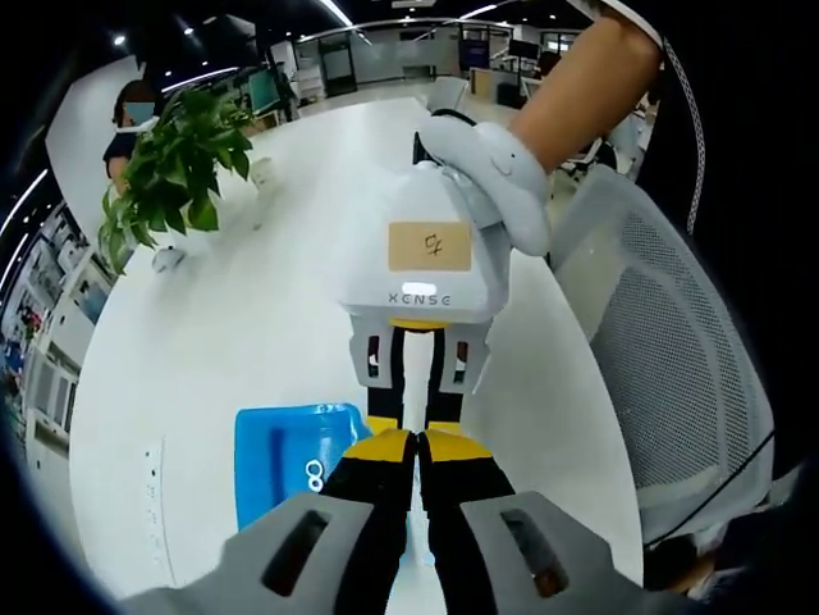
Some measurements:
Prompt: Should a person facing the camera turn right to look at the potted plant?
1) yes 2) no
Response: 1

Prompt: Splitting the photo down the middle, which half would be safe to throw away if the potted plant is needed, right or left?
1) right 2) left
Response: 1

